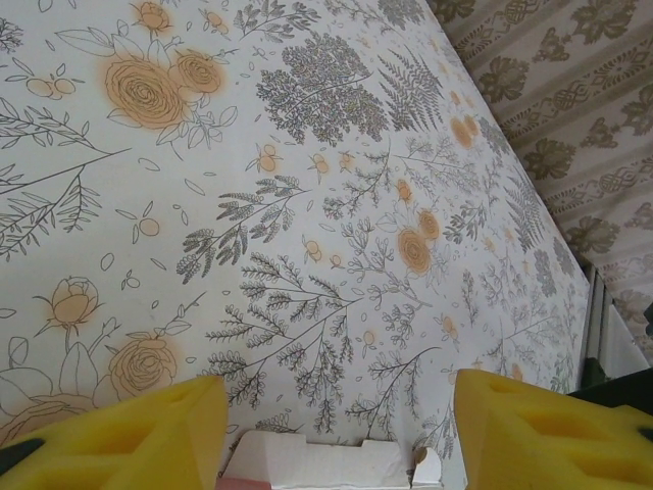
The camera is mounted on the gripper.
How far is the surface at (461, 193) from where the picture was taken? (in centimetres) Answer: I'd estimate 41.6 centimetres.
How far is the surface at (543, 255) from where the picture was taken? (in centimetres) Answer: I'd estimate 51.2 centimetres.
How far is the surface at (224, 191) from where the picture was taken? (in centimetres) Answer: I'd estimate 22.4 centimetres.
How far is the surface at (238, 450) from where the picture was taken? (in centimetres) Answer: I'd estimate 18.1 centimetres.
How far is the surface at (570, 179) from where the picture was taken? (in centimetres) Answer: I'd estimate 59.8 centimetres.
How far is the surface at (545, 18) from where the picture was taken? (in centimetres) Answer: I'd estimate 52.8 centimetres.
